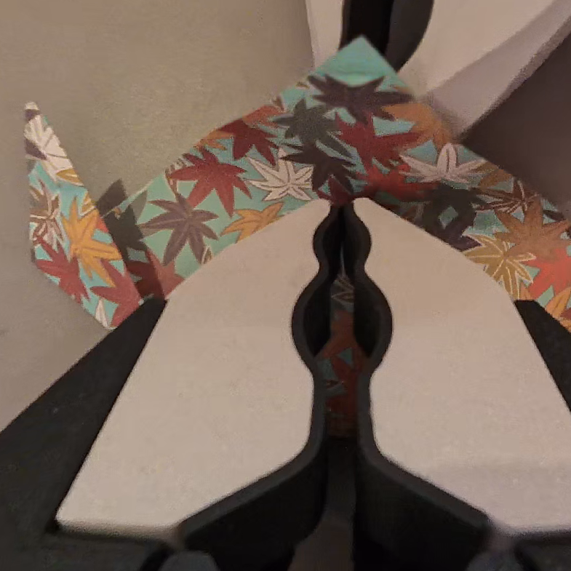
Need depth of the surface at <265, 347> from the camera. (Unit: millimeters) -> Approximately 87 mm
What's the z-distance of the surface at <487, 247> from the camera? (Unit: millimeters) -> Approximately 139 mm
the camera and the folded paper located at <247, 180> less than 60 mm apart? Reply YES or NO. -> NO
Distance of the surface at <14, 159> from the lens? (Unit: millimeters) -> Approximately 157 mm
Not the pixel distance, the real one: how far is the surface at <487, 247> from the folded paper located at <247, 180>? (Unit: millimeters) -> Approximately 62 mm
